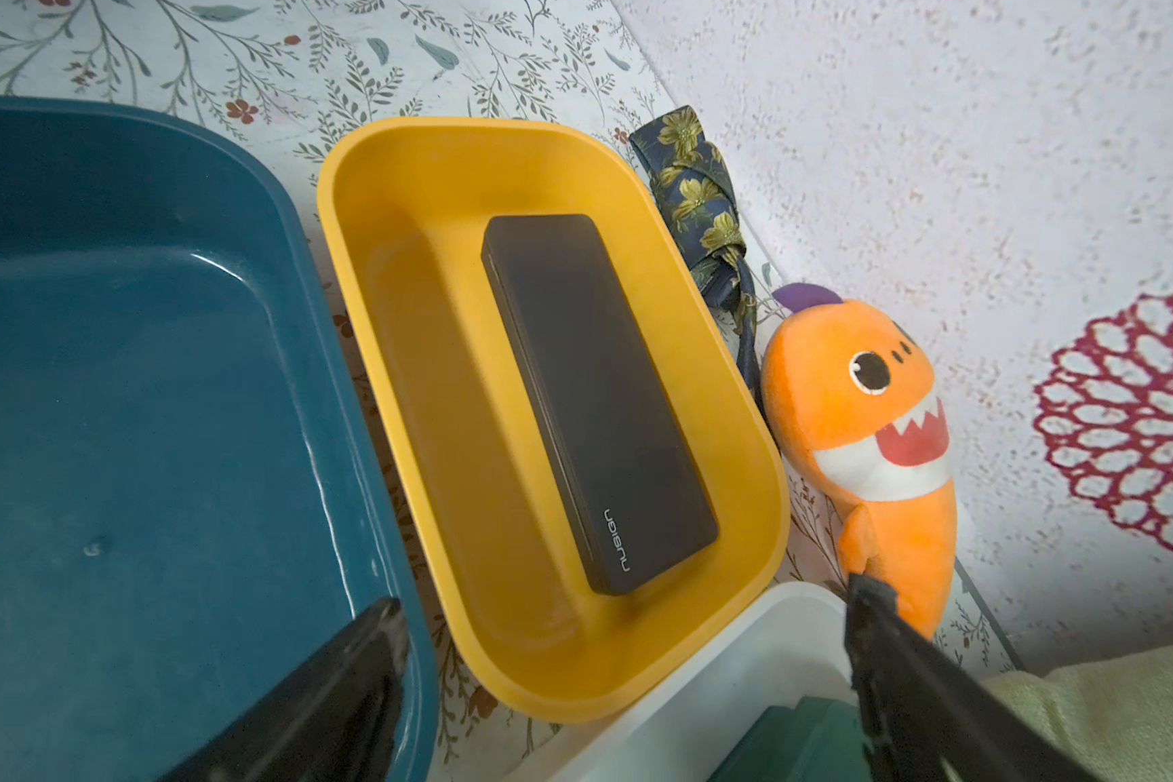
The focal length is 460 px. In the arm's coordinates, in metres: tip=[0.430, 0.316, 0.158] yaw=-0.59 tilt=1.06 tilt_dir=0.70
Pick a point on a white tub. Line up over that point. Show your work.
White tub: at (721, 645)
Where the gripper would land: (493, 637)
Gap right in the picture ≈ 0.078 m
Gap up in the picture ≈ -0.001 m
Picture right, in the arm's axes = (cos(yaw), sin(yaw)) = (cos(-0.59), sin(-0.59)) = (0.831, -0.556)
Picture up, in the arm's axes = (-sin(yaw), cos(yaw)) = (0.556, 0.831)
Move = gap right · picture right + gap up · picture up = 0.078 · (0.831, -0.556) + (-0.001) · (0.556, 0.831) = (0.064, -0.044) m
Target = tip + move = (0.430, 0.316) + (0.064, -0.044) = (0.494, 0.272) m
Length of the move = √(0.064² + (-0.044)²) = 0.078 m
Lined up to begin with (within 0.02 m)? 0.078 ≥ 0.02, so no
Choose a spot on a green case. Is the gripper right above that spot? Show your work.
Green case: at (792, 736)
Where the gripper would land: (493, 637)
Gap right in the picture ≈ 0.135 m
Gap up in the picture ≈ -0.035 m
Picture right, in the arm's axes = (cos(yaw), sin(yaw)) = (cos(-0.59), sin(-0.59)) = (0.831, -0.556)
Picture up, in the arm's axes = (-sin(yaw), cos(yaw)) = (0.556, 0.831)
Move = gap right · picture right + gap up · picture up = 0.135 · (0.831, -0.556) + (-0.035) · (0.556, 0.831) = (0.093, -0.104) m
Target = tip + move = (0.430, 0.316) + (0.093, -0.104) = (0.523, 0.212) m
Length of the move = √(0.093² + (-0.104)²) = 0.140 m
Lined up (within 0.02 m)? 0.140 ≥ 0.02, so no
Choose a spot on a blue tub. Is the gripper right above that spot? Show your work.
Blue tub: at (158, 391)
Where the gripper would land: (493, 637)
Gap right in the picture ≈ -0.145 m
Gap up in the picture ≈ 0.077 m
Picture right, in the arm's axes = (cos(yaw), sin(yaw)) = (cos(-0.59), sin(-0.59)) = (0.831, -0.556)
Picture up, in the arm's axes = (-sin(yaw), cos(yaw)) = (0.556, 0.831)
Move = gap right · picture right + gap up · picture up = -0.145 · (0.831, -0.556) + 0.077 · (0.556, 0.831) = (-0.078, 0.145) m
Target = tip + move = (0.430, 0.316) + (-0.078, 0.145) = (0.352, 0.461) m
Length of the move = √((-0.078)² + 0.145²) = 0.165 m
Lined up (within 0.02 m)? 0.165 ≥ 0.02, so no
